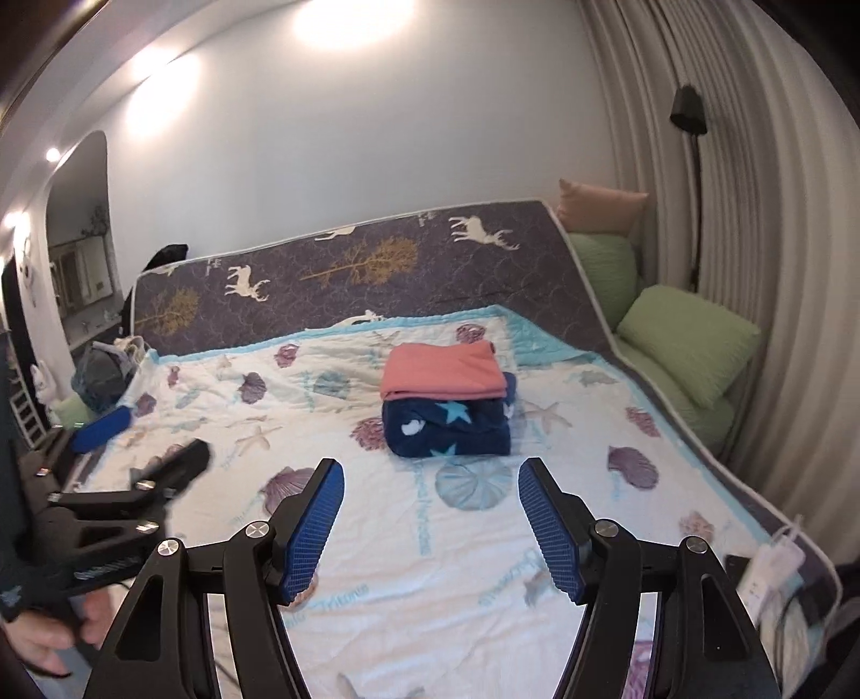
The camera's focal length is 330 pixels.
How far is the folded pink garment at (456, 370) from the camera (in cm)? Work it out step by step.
True size: about 18.0 cm
Endpoints: (382, 374), (500, 369)
Size in pixels = sqrt((500 - 382)^2 + (374 - 369)^2) = 118 px
Distance = focal length * true size / size in pixels = 330 * 18.0 / 118 = 50.3 cm
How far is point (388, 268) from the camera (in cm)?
110.3
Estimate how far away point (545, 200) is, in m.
1.238
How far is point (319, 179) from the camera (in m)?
1.146
